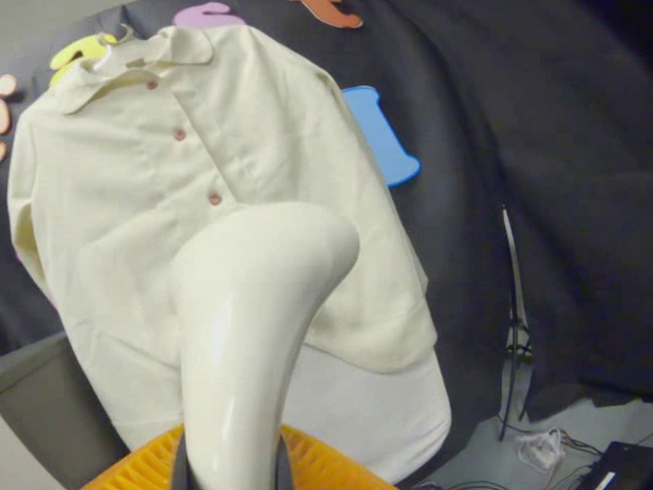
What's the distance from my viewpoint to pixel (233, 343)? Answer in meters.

It's 0.106 m away.

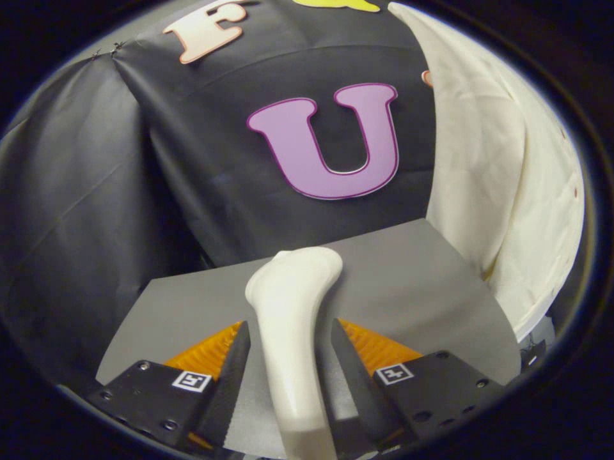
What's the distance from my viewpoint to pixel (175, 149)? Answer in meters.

It's 0.362 m away.

